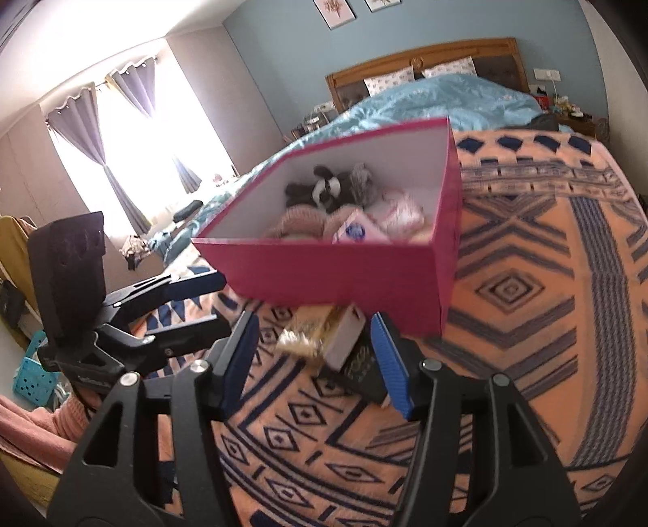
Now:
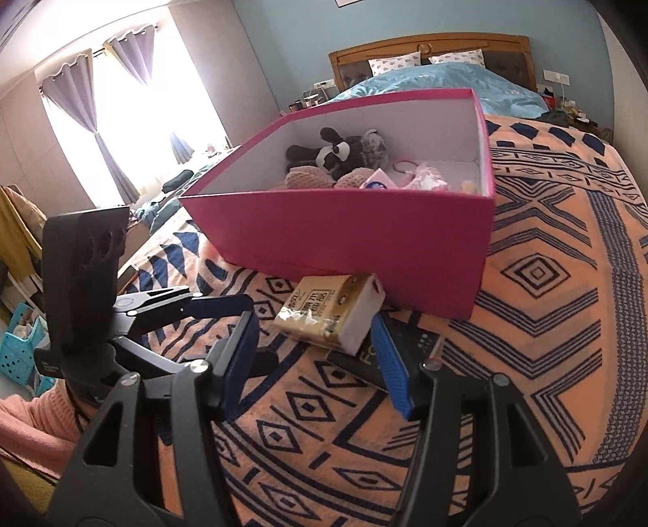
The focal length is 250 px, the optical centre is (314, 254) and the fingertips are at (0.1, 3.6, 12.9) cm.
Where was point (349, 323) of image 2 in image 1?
[332, 345]
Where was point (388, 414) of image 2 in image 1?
[370, 418]
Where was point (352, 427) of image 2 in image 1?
[340, 429]
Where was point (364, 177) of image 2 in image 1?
[346, 217]
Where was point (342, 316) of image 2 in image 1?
[326, 340]
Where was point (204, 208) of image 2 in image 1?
[214, 252]
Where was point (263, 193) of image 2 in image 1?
[262, 244]
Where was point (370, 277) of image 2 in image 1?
[349, 307]
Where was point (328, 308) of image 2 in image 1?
[317, 333]
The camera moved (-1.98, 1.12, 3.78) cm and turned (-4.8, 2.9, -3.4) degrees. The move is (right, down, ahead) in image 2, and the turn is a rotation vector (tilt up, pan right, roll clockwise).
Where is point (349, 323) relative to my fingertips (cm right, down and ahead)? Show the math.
In image 1: (332, 345)
Lens distortion: small
With the camera's turn undone = (332, 345) rotated by (4.8, -2.9, 3.4) degrees = (314, 322)
Parallax in x = 314 - 349 = -35 px
Pixels from centre = 314 - 314 = 0 px
Depth = (focal length * move right - pixels from centre * move ahead) / parallax = (250 * (-1.98) - 0 * 3.78) / (-35) = (-495 - 0) / (-35) = -495 / (-35) = 14.1 cm
Right of the camera: about 2.1 cm
Down from the camera: about 4.0 cm
Offset = (right, down, depth) - fingertips = (2.1, 4.0, 14.1) - (0.1, 3.6, 12.9) = (2.0, 0.4, 1.2) cm
Is that point where the fingertips would close? maybe
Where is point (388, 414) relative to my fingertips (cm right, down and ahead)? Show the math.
In image 1: (370, 418)
Lens distortion: too large to triangulate
Depth: about 12.9 cm
Right of the camera: about 4.7 cm
Down from the camera: about 10.1 cm
Offset = (right, down, depth) - fingertips = (4.7, 10.1, 12.9) - (0.1, 3.6, 12.9) = (4.6, 6.5, 0.0) cm
Is that point where the fingertips would close? no
